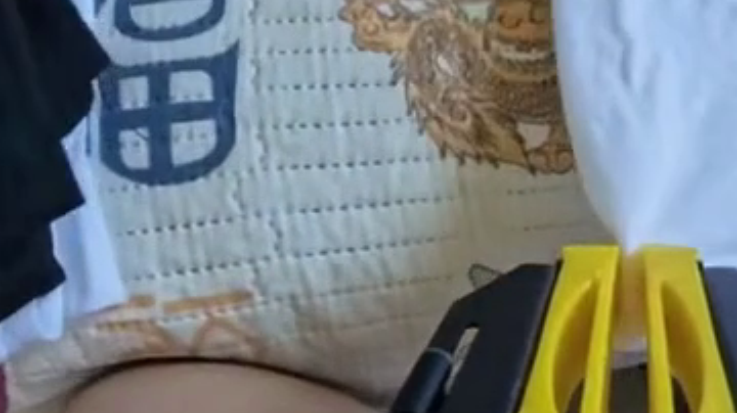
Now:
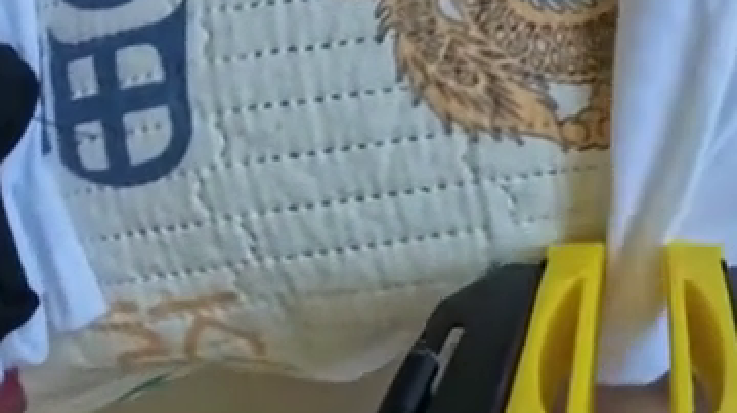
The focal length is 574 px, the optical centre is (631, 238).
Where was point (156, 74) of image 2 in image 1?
[207, 95]
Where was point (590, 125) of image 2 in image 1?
[550, 155]
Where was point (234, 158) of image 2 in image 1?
[271, 164]
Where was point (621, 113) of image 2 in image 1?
[582, 143]
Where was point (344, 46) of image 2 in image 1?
[366, 87]
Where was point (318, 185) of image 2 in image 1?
[339, 191]
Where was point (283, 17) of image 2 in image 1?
[318, 62]
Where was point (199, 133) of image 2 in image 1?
[241, 142]
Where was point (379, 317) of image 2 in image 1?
[381, 317]
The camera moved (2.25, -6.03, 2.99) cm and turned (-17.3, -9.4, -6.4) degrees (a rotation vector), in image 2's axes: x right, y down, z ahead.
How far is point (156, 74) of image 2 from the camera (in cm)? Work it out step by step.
Same point in image 1: (207, 95)
Lens distortion: too large to triangulate
Depth by eye ≈ 11.6 cm
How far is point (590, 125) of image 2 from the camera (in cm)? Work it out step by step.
Same point in image 1: (550, 155)
Lens distortion: small
With the camera's turn undone = (550, 155) rotated by (17.3, 9.4, 6.4) degrees = (663, -39)
Disparity in y = -39 - 125 = -164 px
Pixels from centre = -39 - 238 = -277 px
Depth = (focal length * move down - pixels from centre * move ahead) / disparity = (574 * (-6.03) - (-277) * 2.99) / (-164) = (-3461.22 - (-828.23)) / (-164) = -2632.99 / (-164) = 16.1 cm
